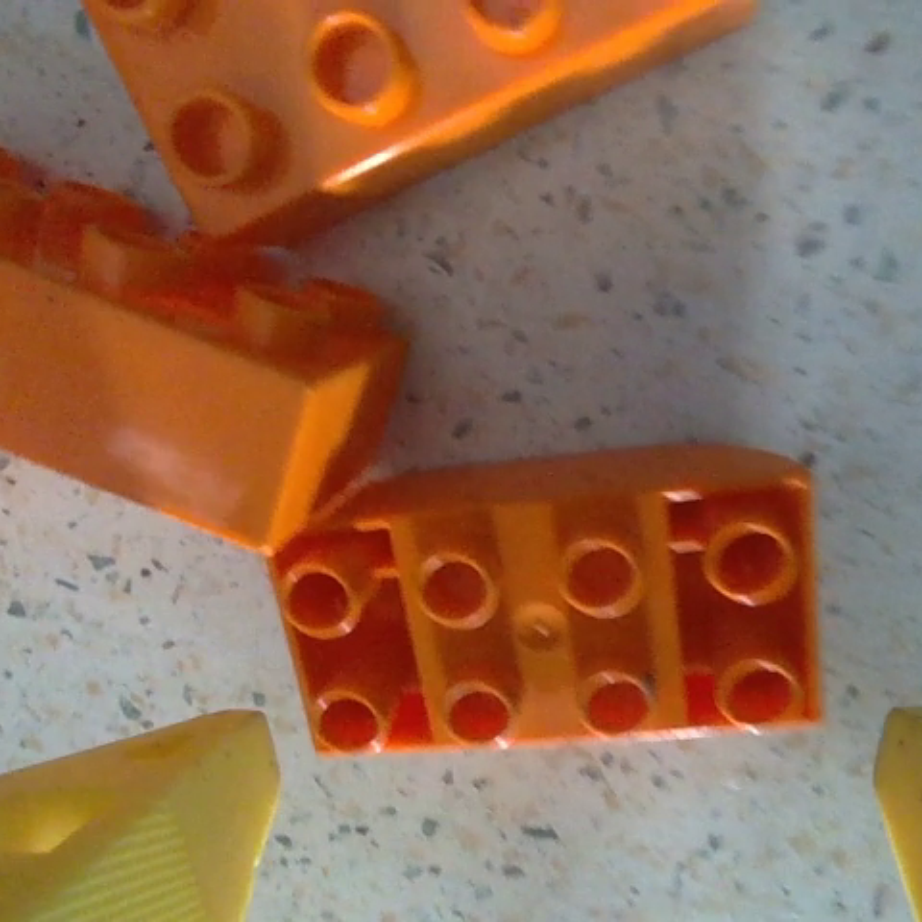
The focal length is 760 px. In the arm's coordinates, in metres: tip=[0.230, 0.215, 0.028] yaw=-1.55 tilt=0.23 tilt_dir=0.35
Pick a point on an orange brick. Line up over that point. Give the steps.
Orange brick: at (552, 607)
Where the gripper would land: (574, 747)
Gap right in the picture: about -0.003 m
Gap up in the picture: about 0.019 m
Picture right, in the arm's axes = (cos(yaw), sin(yaw)) = (cos(-1.55), sin(-1.55)) = (0.021, -1.000)
Picture up, in the arm's axes = (-sin(yaw), cos(yaw)) = (1.000, 0.021)
Move = gap right * picture right + gap up * picture up = -0.003 * (0.021, -1.000) + 0.019 * (1.000, 0.021) = (0.019, 0.003) m
New position = tip + move = (0.230, 0.215) + (0.019, 0.003) = (0.249, 0.218) m
Length of the move = sqrt(0.019^2 + 0.003^2) = 0.019 m
Already lined up (within 0.02 m)? 0.019 < 0.02, so yes
